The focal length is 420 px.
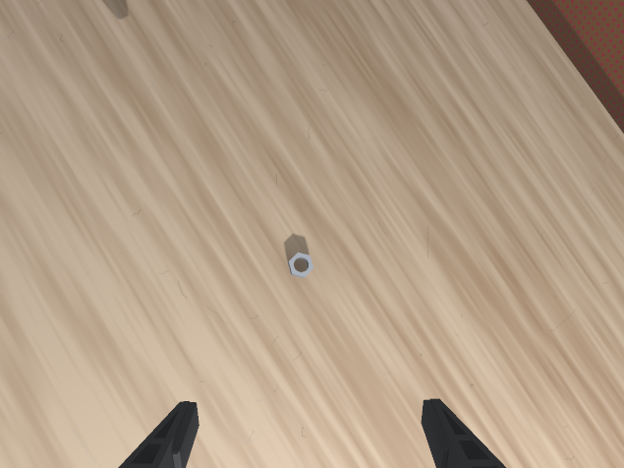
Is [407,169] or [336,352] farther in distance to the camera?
[407,169]

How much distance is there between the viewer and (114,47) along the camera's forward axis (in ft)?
0.839

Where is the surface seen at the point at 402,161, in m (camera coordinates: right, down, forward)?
(0.058, -0.046, 0.270)

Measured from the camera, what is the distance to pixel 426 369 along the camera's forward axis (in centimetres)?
24.7

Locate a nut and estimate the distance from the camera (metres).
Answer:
[306, 260], 0.244 metres

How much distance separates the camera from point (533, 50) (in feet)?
0.989

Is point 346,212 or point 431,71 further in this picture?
point 431,71

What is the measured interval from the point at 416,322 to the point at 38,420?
20.7 cm

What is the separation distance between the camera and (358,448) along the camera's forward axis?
0.233 meters

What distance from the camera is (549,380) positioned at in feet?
0.843

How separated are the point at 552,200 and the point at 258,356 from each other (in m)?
0.215

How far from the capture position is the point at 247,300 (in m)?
0.239

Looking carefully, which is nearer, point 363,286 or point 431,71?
point 363,286

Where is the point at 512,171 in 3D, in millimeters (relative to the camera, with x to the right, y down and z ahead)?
(133, -41, 280)

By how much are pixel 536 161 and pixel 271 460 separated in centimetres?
24.8

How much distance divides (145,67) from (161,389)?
0.187 m

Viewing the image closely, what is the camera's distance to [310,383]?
9.29 inches

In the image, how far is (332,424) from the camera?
23.4 centimetres
